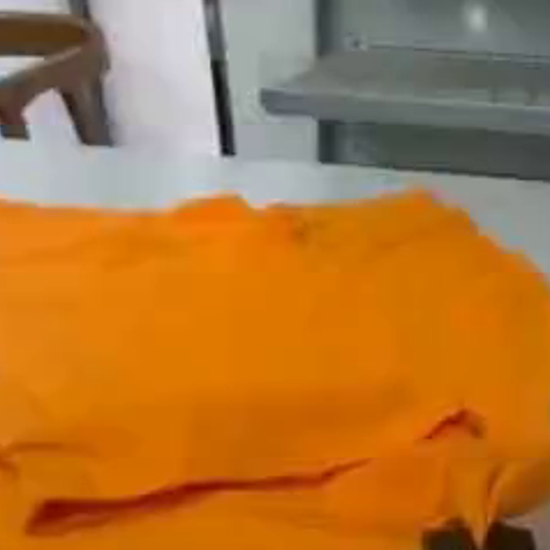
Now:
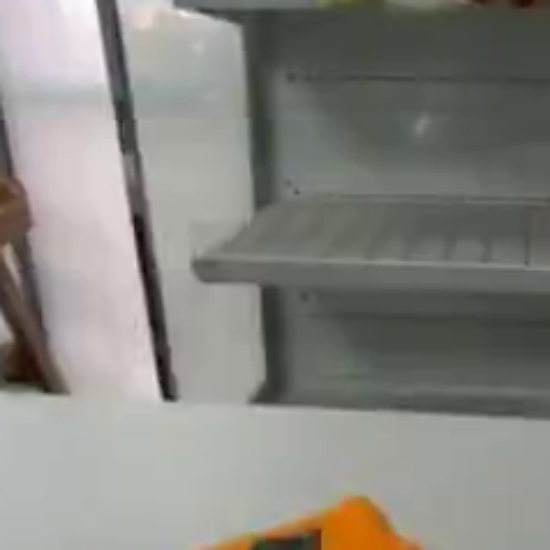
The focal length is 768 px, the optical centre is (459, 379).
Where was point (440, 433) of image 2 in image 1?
[471, 186]
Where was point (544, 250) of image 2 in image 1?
out of view
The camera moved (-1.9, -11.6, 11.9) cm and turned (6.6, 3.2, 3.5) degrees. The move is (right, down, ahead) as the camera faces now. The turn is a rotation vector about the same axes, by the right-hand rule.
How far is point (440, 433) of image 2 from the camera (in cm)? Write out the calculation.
Match in image 1: (471, 186)
Lens distortion: small
Corrected for the turn = (471, 186) rotated by (-6.6, -3.2, -3.5) degrees = (419, 279)
Shift in y = 279 - 433 = -154 px
Pixels from centre = 279 - 379 = -100 px
Depth = (focal length * move down - pixels from centre * move ahead) / shift = (768 * (-11.6) - (-100) * 11.9) / (-154) = (-8908.8 - (-1190)) / (-154) = -7718.8 / (-154) = 50.1 cm
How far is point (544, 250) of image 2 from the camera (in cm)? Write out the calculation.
Match in image 1: out of view, so can't triangulate
Depth ~ 112.2 cm
